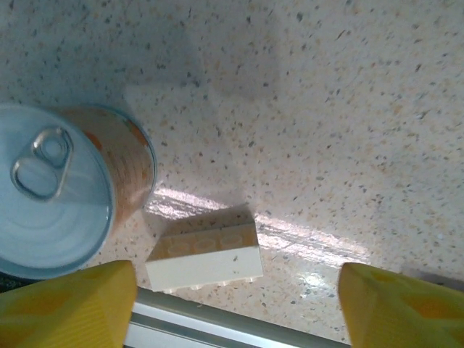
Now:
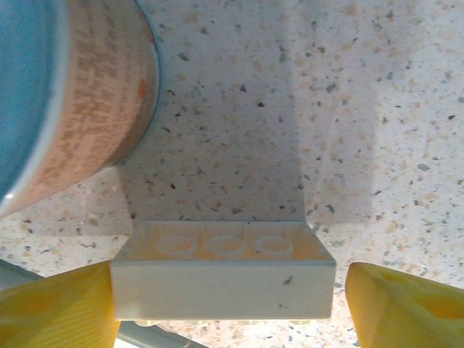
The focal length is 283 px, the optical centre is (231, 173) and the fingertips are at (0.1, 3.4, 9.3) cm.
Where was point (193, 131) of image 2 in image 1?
[178, 183]
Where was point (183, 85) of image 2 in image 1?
[167, 159]
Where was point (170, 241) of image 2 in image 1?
[175, 246]
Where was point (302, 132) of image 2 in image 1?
[240, 171]
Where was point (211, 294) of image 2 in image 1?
[197, 271]
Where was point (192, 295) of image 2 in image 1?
[188, 273]
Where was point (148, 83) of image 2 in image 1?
[146, 168]
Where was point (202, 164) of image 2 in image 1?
[187, 200]
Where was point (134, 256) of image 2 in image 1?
[156, 257]
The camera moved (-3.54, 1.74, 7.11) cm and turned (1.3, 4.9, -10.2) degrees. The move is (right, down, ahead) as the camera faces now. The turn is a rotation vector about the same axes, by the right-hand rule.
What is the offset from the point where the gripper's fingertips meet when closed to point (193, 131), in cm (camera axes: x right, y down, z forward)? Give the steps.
Match in image 1: (178, 183)
Lens distortion: small
Without the rotation = (178, 183) rotated by (-1.3, -4.9, 10.2) degrees = (151, 178)
Shift in y = 178 - 131 = 47 px
Pixels from centre = 178 - 173 = 5 px
Depth = (focal length * move down - pixels from centre * move ahead) / shift = (283 * 1.74 - 5 * 7.11) / 47 = (492.42 - 35.55) / 47 = 456.87 / 47 = 9.7 cm
Right of the camera = (x - centre x) * depth / focal length = (193 - 231) * 9.7 / 283 = -1.3 cm
Down from the camera = (y - centre y) * depth / focal length = (131 - 173) * 9.7 / 283 = -1.4 cm
Offset = (right, down, depth) - fingertips = (-1.3, -1.4, 9.7) - (0.1, 3.4, 9.3) = (-1.4, -4.8, 0.4) cm
Would the fingertips close on that exact spot? no
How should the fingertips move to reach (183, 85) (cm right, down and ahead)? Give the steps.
Match in image 1: (167, 159)
Lens distortion: small
Without the rotation = (167, 159) rotated by (-1.3, -4.9, 10.2) degrees = (144, 152)
Shift in y = 152 - 85 = 67 px
Pixels from centre = 152 - 173 = -21 px
Depth = (focal length * move down - pixels from centre * move ahead) / shift = (283 * 1.74 - (-21) * 7.11) / 67 = (492.42 - (-149.31)) / 67 = 641.73 / 67 = 9.6 cm
Right of the camera = (x - centre x) * depth / focal length = (183 - 231) * 9.6 / 283 = -1.6 cm
Down from the camera = (y - centre y) * depth / focal length = (85 - 173) * 9.6 / 283 = -3.0 cm
Offset = (right, down, depth) - fingertips = (-1.6, -3.0, 9.6) - (0.1, 3.4, 9.3) = (-1.7, -6.4, 0.3) cm
Would the fingertips close on that exact spot? no
